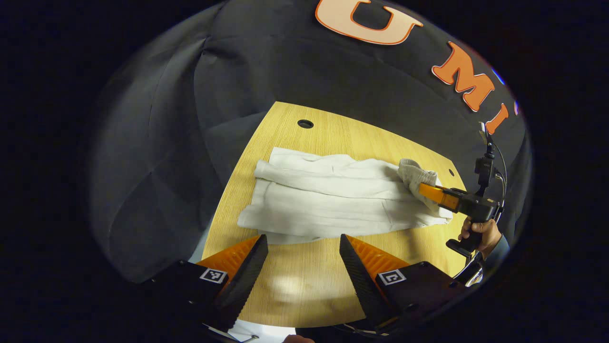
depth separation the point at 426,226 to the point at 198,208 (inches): 11.3
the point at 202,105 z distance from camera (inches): 15.3
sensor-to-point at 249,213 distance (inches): 10.9
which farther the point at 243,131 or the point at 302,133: point at 243,131
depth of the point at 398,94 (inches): 16.9
